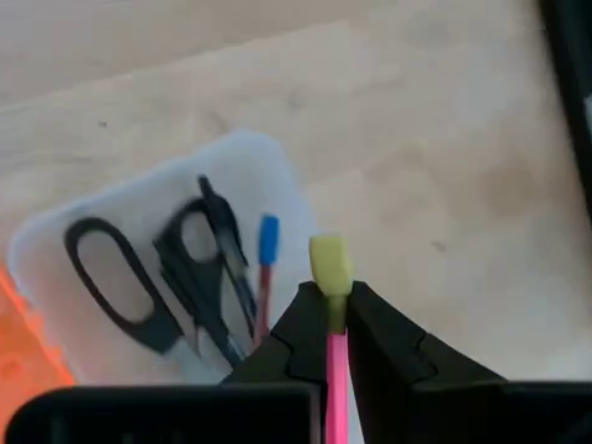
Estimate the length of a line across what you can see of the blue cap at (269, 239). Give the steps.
True size: about 2.9 cm
Edge pixels: (269, 215), (269, 264)
Size in the image = 264 - 215 = 49 px
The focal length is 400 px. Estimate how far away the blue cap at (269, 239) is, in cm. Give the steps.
Depth = focal length * true size / size in the image = 400 * 2.9 / 49 = 23.7 cm
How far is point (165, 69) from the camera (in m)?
0.227
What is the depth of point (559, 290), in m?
0.388
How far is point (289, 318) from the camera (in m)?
0.083
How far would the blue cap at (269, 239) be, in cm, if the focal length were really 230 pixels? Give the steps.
Depth = focal length * true size / size in the image = 230 * 2.9 / 49 = 13.6 cm
